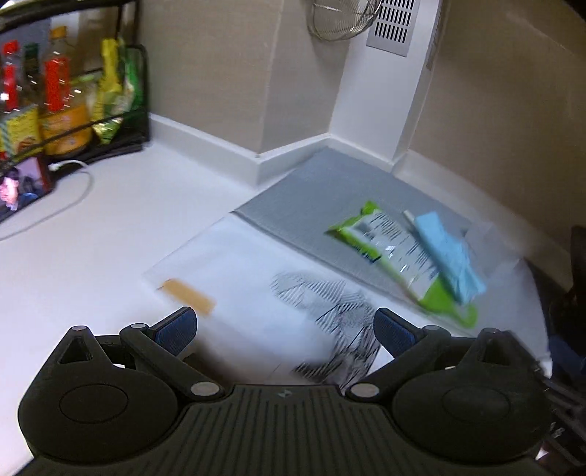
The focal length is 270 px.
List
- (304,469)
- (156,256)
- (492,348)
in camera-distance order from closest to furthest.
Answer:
(304,469)
(492,348)
(156,256)

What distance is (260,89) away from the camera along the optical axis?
0.338 meters

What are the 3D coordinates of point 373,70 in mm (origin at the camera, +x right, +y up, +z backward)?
(162, 332, -426)

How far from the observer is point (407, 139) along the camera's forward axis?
550 millimetres

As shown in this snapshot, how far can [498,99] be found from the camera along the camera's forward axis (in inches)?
15.86

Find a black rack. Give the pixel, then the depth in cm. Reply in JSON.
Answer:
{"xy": [144, 91], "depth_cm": 42.6}

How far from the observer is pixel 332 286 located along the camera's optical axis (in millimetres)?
294

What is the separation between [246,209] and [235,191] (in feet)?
0.218

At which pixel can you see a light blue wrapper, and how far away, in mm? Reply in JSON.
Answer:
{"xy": [449, 256], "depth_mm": 322}

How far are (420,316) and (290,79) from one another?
1.211 feet

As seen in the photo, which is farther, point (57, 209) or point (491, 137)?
point (491, 137)

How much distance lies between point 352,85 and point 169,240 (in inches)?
17.27

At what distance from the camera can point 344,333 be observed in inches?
9.69

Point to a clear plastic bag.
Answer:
(256,293)

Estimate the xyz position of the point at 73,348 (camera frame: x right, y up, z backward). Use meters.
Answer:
(-0.078, -0.038, -0.071)

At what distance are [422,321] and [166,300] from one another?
28.0 centimetres

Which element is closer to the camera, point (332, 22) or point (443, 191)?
point (332, 22)

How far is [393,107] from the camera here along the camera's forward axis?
1.467 ft

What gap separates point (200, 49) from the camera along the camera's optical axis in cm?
34.6

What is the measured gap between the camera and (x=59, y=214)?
31.4 cm

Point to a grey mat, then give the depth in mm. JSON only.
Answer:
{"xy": [322, 198], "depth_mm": 419}
